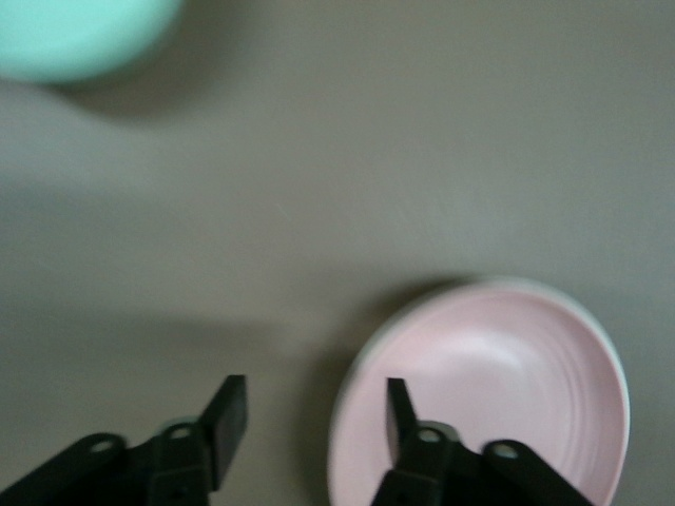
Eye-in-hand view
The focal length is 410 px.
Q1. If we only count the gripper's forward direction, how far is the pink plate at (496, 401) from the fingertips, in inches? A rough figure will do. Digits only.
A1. 4

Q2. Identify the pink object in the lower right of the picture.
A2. It is a shallow, plate-like dish.

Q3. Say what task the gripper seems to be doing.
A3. The gripper seems to be getting into position to grasp the rim of a pink dish.

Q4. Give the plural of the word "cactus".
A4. Cacti or cactuses

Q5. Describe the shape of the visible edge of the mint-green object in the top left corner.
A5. Its visible edge is smoothly curved, like part of a circle.

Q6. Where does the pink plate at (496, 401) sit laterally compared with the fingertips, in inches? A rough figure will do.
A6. right: 4

